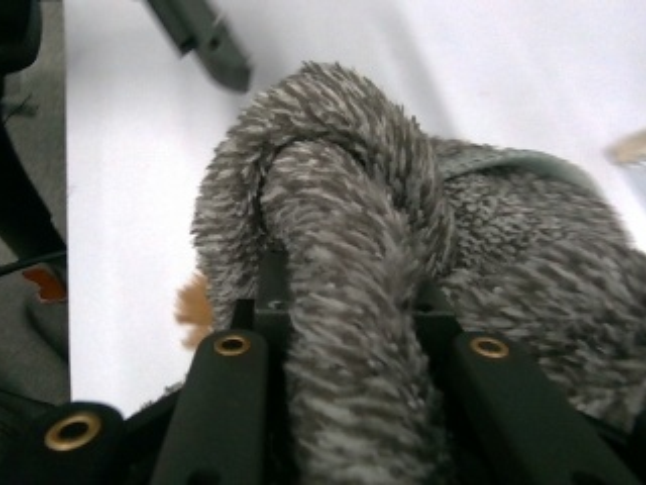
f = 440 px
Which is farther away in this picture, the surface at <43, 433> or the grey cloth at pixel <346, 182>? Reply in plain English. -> Out of the surface at <43, 433> and the grey cloth at pixel <346, 182>, the one further from the camera is the grey cloth at pixel <346, 182>.
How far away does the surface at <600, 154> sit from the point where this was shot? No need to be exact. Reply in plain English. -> The surface at <600, 154> sits 25 centimeters from the camera.
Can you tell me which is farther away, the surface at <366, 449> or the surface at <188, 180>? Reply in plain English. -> In this photo, of the surface at <366, 449> and the surface at <188, 180>, the more distant one is the surface at <188, 180>.
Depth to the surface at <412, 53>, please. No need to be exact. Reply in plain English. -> The distance between the lens and the surface at <412, 53> is 29 centimeters.
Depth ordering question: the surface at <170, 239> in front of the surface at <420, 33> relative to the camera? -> Yes
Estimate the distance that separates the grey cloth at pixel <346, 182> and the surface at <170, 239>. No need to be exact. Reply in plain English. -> Straight-line distance, the grey cloth at pixel <346, 182> to the surface at <170, 239>: 17 centimeters.
